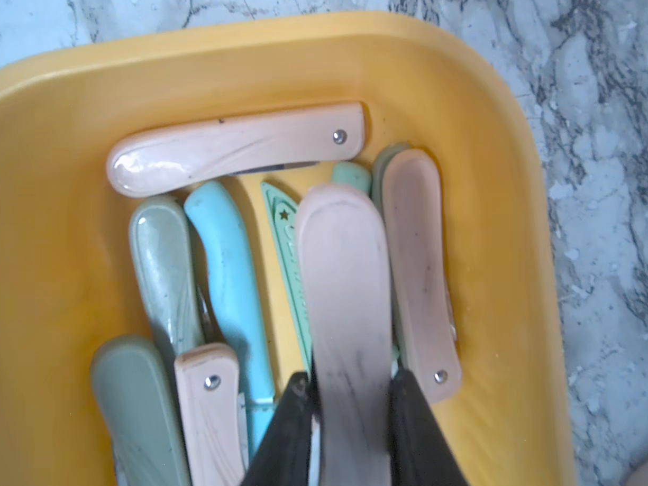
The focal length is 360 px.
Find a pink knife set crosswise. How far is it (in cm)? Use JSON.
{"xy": [238, 147], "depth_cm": 13.7}
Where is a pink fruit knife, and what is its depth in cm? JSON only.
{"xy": [345, 287], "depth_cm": 8.4}
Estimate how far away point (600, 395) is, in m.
0.187
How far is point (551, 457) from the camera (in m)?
0.123
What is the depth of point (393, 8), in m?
0.153
